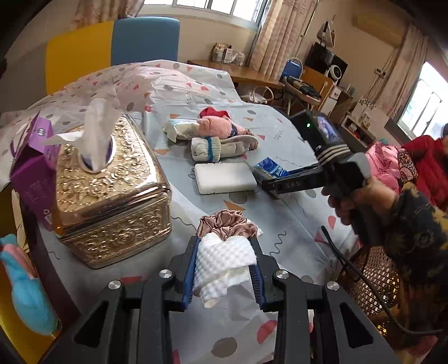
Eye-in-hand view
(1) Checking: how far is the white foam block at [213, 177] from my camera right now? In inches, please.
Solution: Around 10.9 in
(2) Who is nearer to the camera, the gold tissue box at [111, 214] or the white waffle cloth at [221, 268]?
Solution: The white waffle cloth
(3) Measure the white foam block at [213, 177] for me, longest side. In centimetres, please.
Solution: Around 10.2 cm
